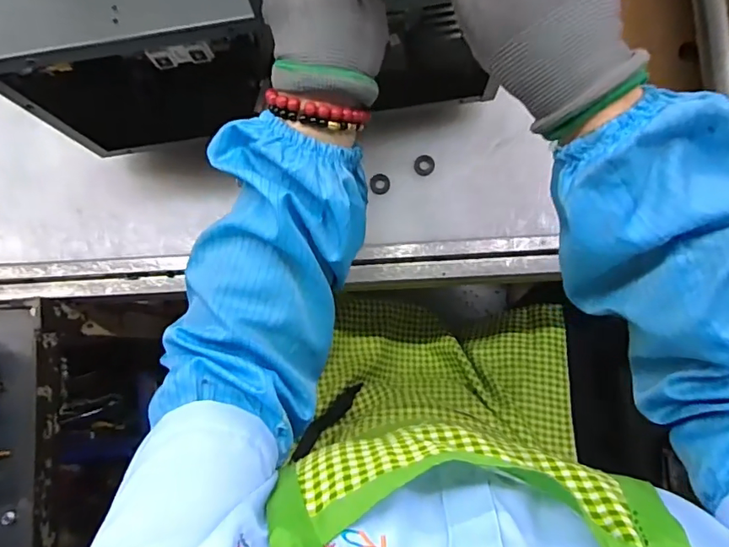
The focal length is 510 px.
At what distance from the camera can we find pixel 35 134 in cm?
58.3

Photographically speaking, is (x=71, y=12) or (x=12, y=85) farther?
(x=71, y=12)

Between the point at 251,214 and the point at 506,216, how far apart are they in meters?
0.317

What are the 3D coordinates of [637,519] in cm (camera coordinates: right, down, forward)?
(14.6, 13.2, 26.7)

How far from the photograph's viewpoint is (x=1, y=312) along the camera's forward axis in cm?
54.9

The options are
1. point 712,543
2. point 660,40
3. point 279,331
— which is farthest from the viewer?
point 660,40

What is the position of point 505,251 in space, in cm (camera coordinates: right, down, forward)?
(14.9, -2.3, 54.0)

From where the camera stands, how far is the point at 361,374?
676 millimetres

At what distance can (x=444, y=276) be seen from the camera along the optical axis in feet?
1.765

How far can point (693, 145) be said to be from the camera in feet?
0.921

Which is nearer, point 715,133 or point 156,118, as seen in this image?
point 715,133

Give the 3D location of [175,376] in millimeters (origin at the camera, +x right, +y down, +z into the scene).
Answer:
(-122, 67, 322)

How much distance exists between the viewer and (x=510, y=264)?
537 millimetres

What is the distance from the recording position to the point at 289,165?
12.22 inches

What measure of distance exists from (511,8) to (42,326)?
541 mm

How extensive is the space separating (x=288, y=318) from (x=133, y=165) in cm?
33.3

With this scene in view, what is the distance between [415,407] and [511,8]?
415mm

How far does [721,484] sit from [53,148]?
67.6 centimetres

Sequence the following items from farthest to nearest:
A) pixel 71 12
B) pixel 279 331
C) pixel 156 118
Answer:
1. pixel 156 118
2. pixel 71 12
3. pixel 279 331

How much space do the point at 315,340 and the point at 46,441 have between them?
378mm

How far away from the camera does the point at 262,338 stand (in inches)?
13.39

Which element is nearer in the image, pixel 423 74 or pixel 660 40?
pixel 423 74

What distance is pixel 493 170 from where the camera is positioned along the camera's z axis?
547 mm
